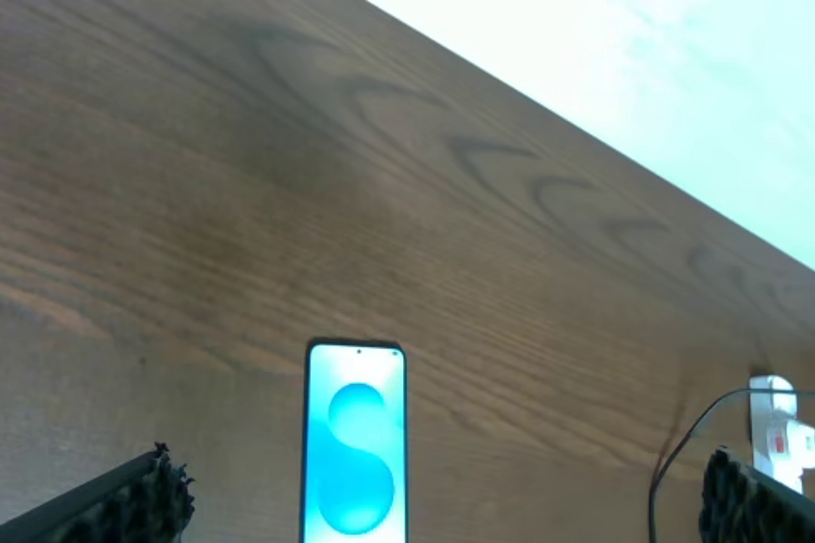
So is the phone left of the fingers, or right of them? Left
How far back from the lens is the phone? 36.6cm
